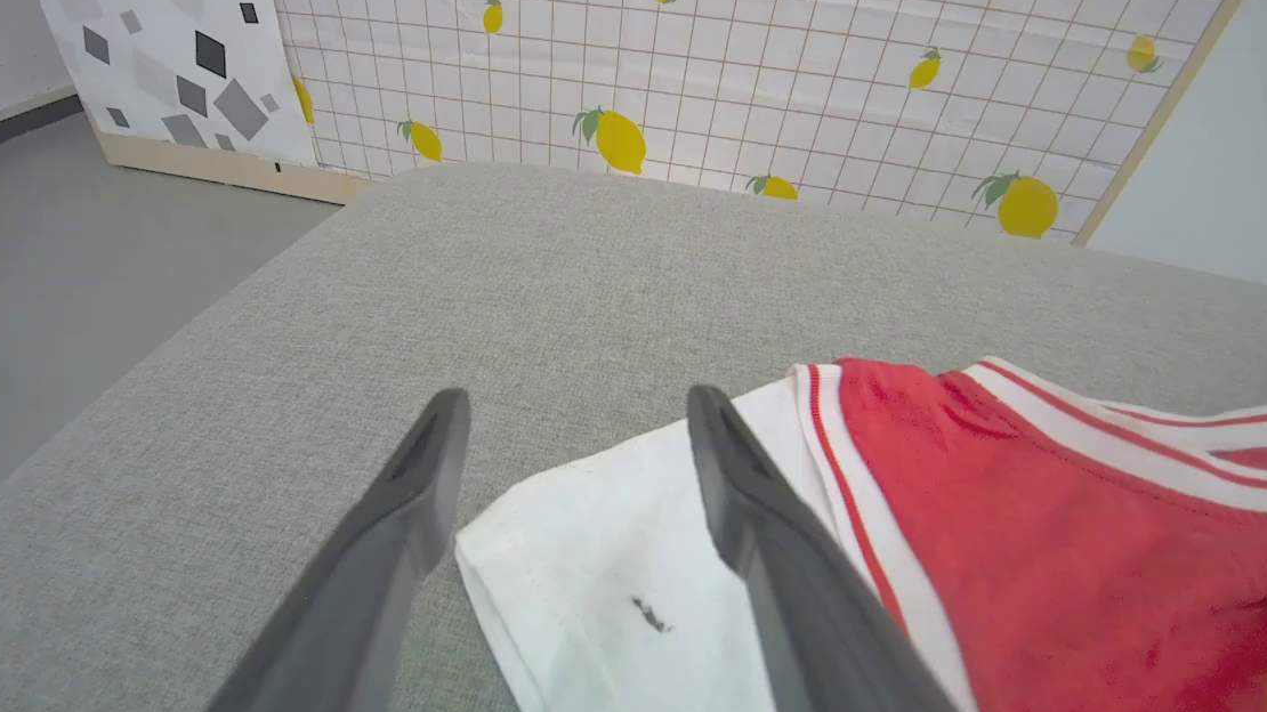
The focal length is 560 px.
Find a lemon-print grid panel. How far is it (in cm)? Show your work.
Location: (797, 89)
Opposite edges: (315, 107), (1157, 107)
Size in the image = 1157 - 315 = 842 px
Real size ≈ 121.7 cm
Distance from the camera = focal length × real size / size in the image = 560 × 121.7 / 842 = 80.9 cm
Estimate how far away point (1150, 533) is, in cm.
16.1
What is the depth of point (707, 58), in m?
0.76
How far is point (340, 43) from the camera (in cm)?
87.9
